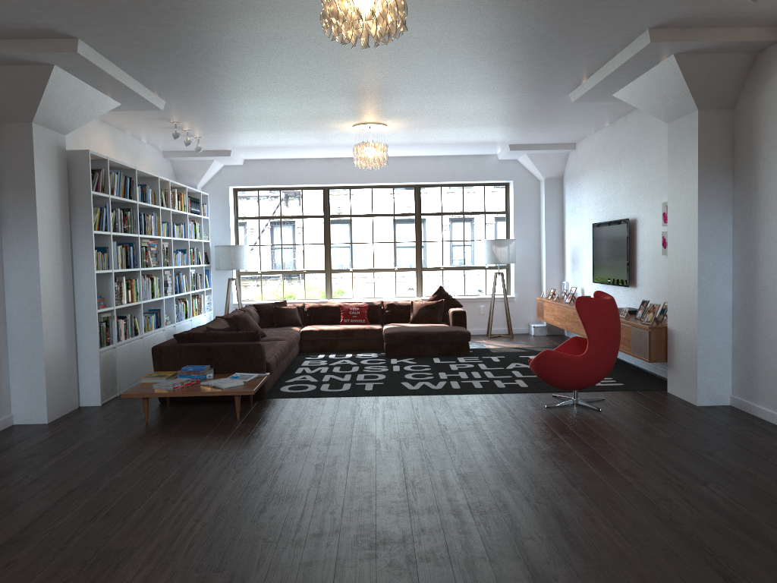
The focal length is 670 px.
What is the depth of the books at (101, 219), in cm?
670.7
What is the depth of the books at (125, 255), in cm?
749.0
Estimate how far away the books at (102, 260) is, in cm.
673.5
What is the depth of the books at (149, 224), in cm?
816.3
